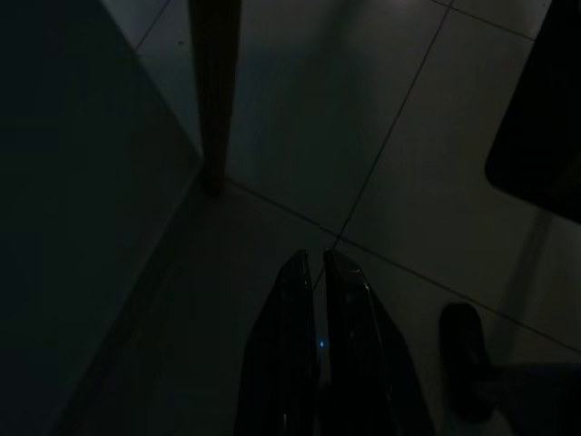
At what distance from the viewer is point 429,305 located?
2.229ft

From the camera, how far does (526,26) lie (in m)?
0.826

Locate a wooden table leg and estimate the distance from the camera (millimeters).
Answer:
(215, 91), 446 millimeters

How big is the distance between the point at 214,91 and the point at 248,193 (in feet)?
1.021

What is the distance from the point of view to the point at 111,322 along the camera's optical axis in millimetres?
645

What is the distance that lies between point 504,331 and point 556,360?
0.335ft

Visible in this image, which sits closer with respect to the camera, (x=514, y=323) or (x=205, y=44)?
(x=205, y=44)

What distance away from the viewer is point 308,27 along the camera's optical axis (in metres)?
0.832

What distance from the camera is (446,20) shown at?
832mm

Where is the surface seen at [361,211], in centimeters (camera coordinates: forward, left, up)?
(72.6, -14.3, 1.5)

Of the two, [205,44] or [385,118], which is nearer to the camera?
[205,44]

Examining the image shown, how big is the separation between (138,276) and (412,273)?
1.721 feet

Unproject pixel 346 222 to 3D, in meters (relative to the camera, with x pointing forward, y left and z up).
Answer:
(0.721, -0.111, -0.006)

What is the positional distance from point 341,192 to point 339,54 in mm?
327

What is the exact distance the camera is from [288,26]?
32.79 inches

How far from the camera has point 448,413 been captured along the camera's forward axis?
633 mm

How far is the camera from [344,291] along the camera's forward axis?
0.087 metres
